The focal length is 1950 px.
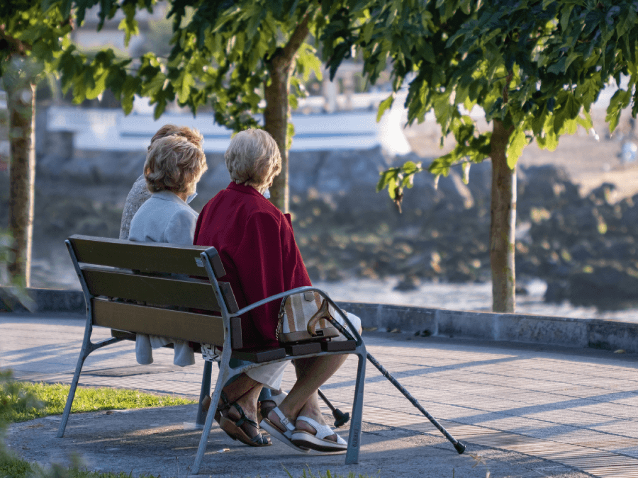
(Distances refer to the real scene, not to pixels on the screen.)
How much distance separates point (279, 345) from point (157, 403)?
103 inches

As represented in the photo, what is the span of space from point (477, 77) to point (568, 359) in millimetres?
2677

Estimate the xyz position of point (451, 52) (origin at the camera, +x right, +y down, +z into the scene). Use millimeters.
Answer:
(872, -1234, 12866)

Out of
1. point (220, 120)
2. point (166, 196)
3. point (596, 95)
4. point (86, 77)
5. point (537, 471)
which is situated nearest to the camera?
point (537, 471)

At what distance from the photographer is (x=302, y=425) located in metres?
8.20

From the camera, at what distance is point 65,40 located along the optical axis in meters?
17.2

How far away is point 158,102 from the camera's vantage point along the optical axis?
15.8 metres

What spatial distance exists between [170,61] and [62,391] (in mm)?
4590

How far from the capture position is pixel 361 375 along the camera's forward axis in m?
8.02

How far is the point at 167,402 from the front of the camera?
34.6 ft

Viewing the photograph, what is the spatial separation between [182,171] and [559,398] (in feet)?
10.1

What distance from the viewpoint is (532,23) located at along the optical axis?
1024cm

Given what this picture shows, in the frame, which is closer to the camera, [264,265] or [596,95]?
[264,265]

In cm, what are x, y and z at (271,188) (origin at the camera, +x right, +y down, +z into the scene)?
(-43, -45, 1759)

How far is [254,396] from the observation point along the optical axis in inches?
337

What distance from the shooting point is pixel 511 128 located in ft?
52.9

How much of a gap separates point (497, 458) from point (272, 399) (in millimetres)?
1107

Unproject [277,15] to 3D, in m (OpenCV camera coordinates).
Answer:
(-0.26, -1.38, 12.04)

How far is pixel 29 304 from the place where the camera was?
3.55m

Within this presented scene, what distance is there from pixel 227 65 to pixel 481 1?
5905mm

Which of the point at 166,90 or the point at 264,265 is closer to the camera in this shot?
the point at 264,265

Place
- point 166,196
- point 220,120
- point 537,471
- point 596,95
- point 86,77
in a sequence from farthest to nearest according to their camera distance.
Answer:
point 220,120 > point 86,77 > point 596,95 > point 166,196 > point 537,471

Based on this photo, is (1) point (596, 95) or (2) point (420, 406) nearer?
(2) point (420, 406)
